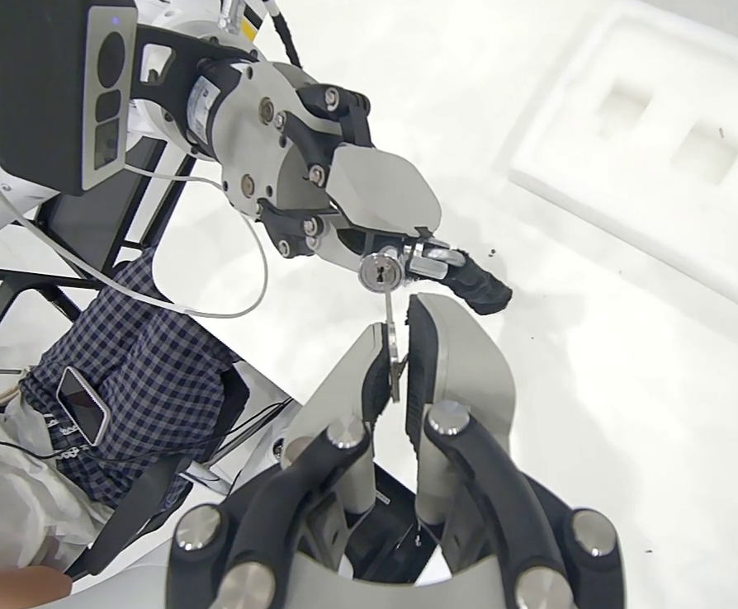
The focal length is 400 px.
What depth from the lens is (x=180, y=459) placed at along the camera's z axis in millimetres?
683

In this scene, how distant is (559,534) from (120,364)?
2.774 feet

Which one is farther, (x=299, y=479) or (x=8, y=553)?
(x=8, y=553)

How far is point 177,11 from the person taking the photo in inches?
9.60

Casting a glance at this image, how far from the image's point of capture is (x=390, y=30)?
20.09 inches

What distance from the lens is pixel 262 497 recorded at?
71 mm

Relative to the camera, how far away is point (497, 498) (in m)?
0.07

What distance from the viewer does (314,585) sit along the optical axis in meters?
0.06

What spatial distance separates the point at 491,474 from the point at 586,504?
1.381 ft

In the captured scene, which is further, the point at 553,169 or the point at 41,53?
the point at 553,169

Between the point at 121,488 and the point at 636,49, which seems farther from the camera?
the point at 121,488

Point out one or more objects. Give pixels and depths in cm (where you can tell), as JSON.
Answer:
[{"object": "key", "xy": [389, 316]}, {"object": "white foam tray", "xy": [720, 151], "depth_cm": 33.5}, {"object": "black sheathed cable", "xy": [480, 286]}]

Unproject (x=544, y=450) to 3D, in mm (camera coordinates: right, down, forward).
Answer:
(191, 162, 408)

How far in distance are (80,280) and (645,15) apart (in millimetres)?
1229

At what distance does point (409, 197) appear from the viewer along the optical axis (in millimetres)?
177

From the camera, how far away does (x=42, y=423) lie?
72.9cm

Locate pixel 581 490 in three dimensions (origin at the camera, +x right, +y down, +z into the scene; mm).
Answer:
(227, 201, 389)

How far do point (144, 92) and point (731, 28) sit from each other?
1.27 m
